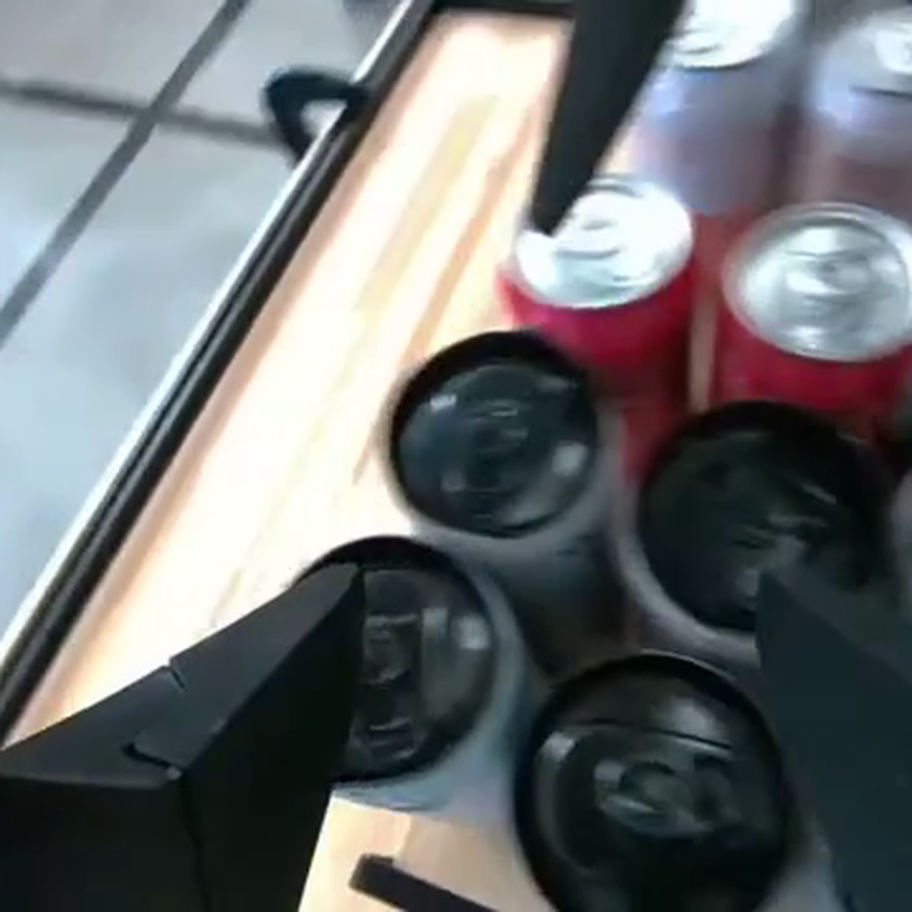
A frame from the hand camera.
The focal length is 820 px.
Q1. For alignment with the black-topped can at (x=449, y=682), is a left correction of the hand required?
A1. yes

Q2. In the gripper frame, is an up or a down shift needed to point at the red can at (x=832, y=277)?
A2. up

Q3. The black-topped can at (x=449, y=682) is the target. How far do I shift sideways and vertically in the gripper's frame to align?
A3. left: 2.0 cm / down: 4.4 cm

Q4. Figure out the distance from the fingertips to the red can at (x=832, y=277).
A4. 16.3 cm

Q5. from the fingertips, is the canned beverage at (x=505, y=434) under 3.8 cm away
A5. no

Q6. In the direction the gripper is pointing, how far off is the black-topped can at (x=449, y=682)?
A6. 4.6 cm

